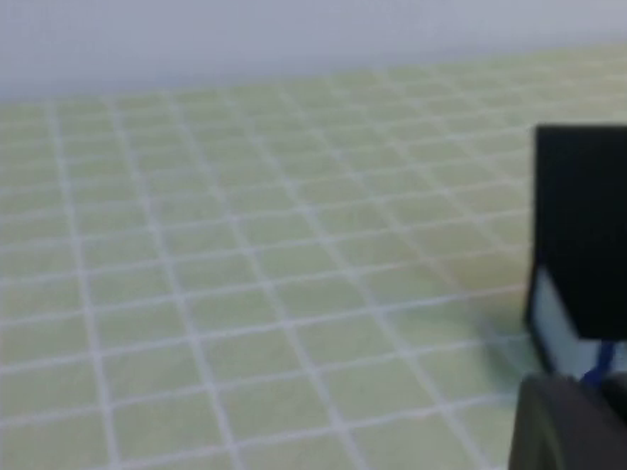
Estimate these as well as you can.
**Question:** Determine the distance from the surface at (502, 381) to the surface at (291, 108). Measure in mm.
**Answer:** roughly 369 mm

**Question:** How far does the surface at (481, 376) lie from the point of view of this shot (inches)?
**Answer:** roughly 17.1 in

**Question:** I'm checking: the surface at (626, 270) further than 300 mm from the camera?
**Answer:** yes

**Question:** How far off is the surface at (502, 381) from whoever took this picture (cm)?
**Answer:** roughly 43.2 cm

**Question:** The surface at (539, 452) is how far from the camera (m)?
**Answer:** roughly 0.102 m

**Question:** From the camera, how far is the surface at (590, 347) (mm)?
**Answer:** roughly 377 mm

